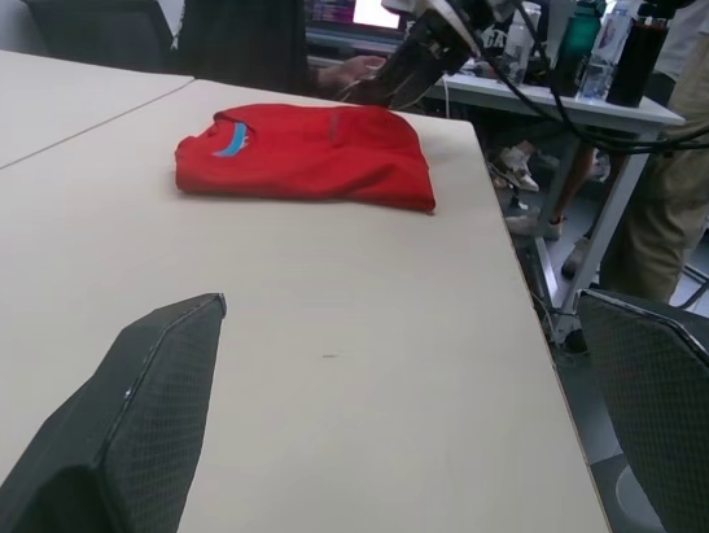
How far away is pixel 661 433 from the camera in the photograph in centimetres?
7.5

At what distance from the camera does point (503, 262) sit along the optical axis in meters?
0.36

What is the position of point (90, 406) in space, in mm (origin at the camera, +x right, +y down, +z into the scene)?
(-32, 17, 61)

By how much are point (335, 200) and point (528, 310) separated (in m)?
0.18

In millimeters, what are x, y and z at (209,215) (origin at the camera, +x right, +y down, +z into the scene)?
(-104, -36, 362)

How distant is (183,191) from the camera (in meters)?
0.39

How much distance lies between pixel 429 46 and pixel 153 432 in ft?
1.59

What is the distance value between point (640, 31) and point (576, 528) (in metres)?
1.08

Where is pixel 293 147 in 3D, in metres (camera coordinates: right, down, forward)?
(-0.055, -0.107, 0.458)

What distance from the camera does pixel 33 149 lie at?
1.400 feet

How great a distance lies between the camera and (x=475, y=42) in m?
0.47

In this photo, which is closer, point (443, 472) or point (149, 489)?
point (149, 489)

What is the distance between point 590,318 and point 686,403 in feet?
0.10

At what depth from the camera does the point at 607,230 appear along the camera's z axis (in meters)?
1.17

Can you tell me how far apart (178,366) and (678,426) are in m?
0.07

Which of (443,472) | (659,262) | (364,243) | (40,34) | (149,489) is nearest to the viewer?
(149,489)

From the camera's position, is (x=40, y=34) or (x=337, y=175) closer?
(x=337, y=175)

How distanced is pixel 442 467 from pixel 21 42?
3.221ft

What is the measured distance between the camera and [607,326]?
9.2cm

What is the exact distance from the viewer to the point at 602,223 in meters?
1.16

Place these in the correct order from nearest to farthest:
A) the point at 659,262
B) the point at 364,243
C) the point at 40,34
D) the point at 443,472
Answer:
1. the point at 443,472
2. the point at 364,243
3. the point at 40,34
4. the point at 659,262

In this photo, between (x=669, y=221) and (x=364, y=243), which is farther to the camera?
(x=669, y=221)

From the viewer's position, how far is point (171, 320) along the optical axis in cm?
7.8
